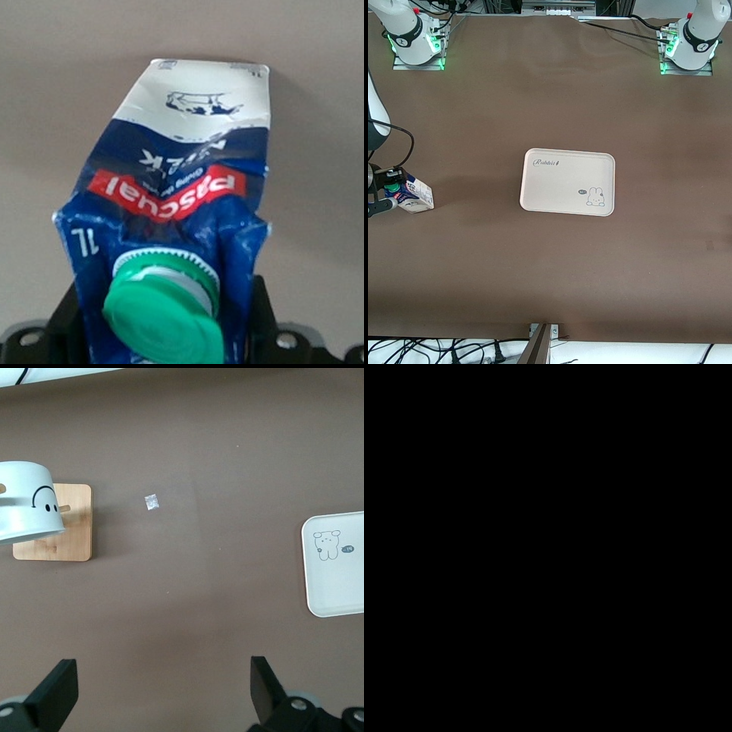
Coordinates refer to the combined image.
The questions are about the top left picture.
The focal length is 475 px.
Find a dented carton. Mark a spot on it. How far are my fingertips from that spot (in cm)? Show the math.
Where the fingertips would meet: at (173, 300), depth ≈ 16.4 cm
Dented carton: at (178, 188), depth ≈ 14.6 cm
Ahead = object depth − fingertip depth = 14.6 − 16.4 = -1.8 cm
Right of the fingertips ≈ 0.3 cm
Down from the fingertips ≈ -4.1 cm
Straight-line distance = √(ahead² + right² + down²) = √((-1.8)² + 0.3² + (-4.1)²) = 4.5 cm
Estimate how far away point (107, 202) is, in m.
0.134
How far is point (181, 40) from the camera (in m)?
0.304
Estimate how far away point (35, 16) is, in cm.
30.7
